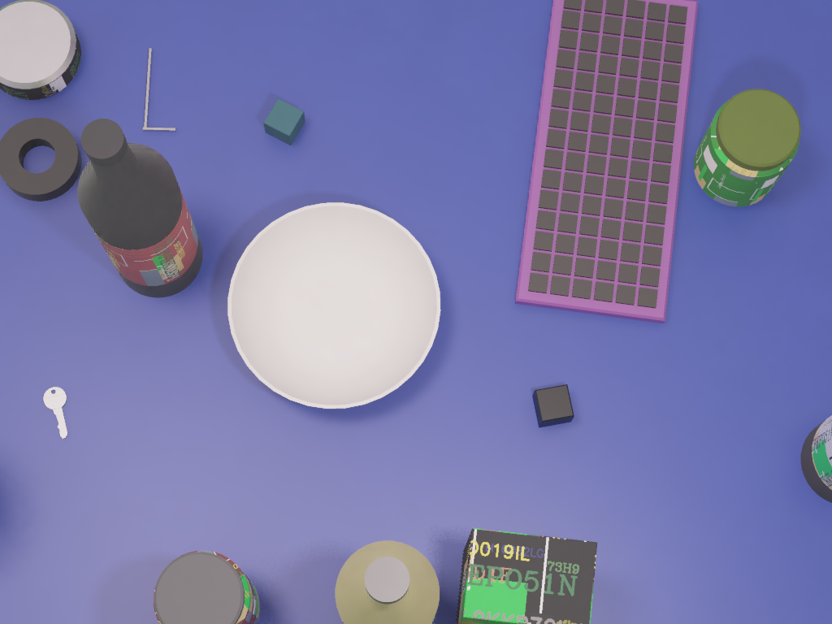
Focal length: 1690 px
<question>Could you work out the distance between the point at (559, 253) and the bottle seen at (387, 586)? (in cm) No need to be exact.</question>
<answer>45 cm</answer>
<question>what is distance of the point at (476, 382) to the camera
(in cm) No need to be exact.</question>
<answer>146 cm</answer>
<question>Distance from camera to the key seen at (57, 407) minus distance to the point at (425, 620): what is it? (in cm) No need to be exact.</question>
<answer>23 cm</answer>
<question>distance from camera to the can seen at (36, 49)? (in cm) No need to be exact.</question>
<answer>149 cm</answer>
